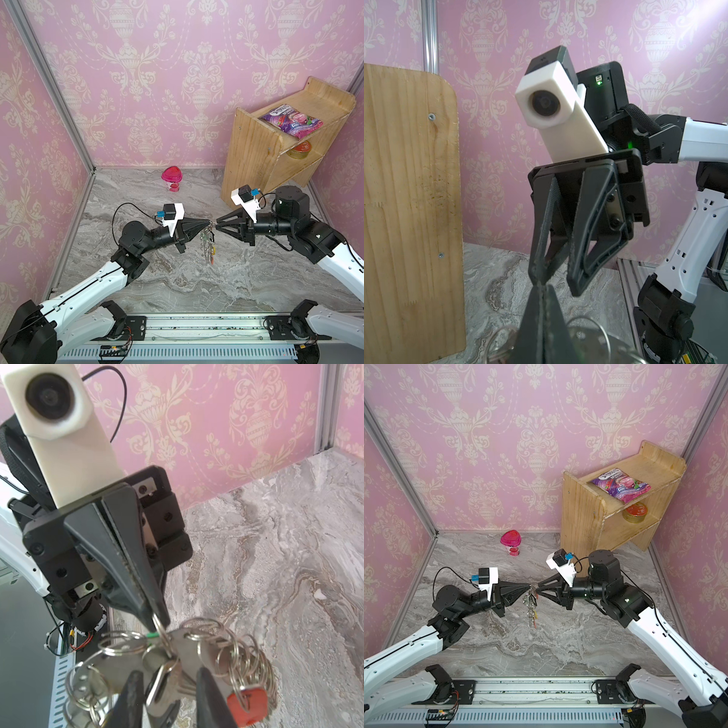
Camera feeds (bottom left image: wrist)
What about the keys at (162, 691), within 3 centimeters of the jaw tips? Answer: yes
